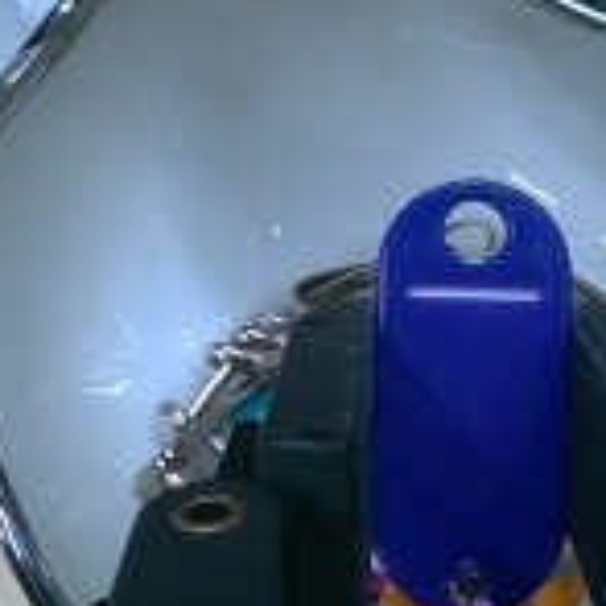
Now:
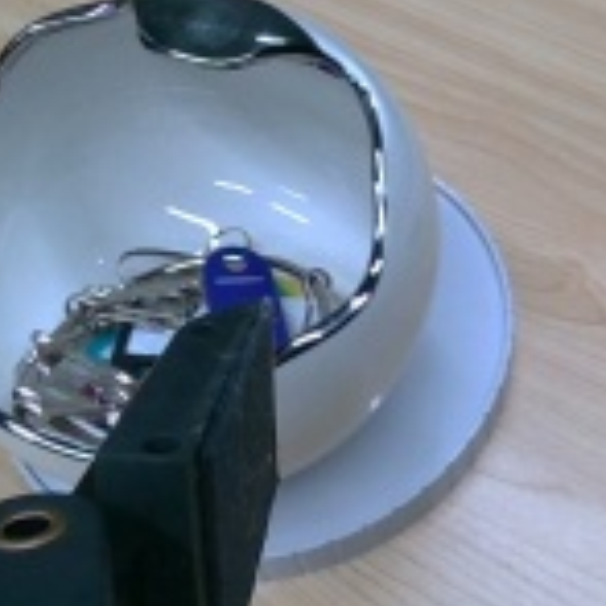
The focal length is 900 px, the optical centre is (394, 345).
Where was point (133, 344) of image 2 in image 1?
hidden
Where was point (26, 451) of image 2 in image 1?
out of view
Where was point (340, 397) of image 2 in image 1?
out of view
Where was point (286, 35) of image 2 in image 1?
out of view
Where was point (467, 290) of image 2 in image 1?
out of view
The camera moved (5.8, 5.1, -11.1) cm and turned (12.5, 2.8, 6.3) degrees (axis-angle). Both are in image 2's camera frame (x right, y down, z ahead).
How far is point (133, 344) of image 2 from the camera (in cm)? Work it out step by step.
Match in image 1: hidden, so can't triangulate
Depth by eye: about 25.9 cm
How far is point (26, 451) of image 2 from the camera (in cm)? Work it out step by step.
Match in image 1: out of view, so can't triangulate
Depth by eye: about 20.8 cm
